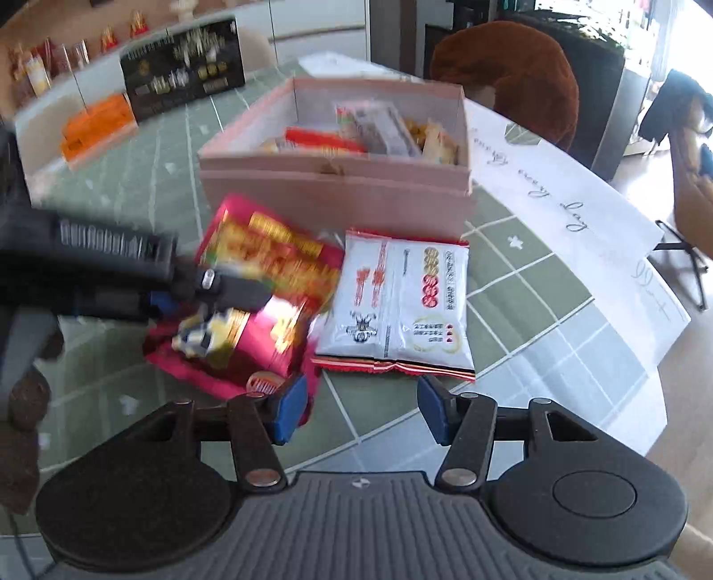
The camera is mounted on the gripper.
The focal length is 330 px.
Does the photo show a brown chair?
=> Yes.
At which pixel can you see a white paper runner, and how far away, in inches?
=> [571, 214], 10.3 inches
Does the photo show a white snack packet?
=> Yes.
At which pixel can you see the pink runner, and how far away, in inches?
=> I don't see a pink runner.
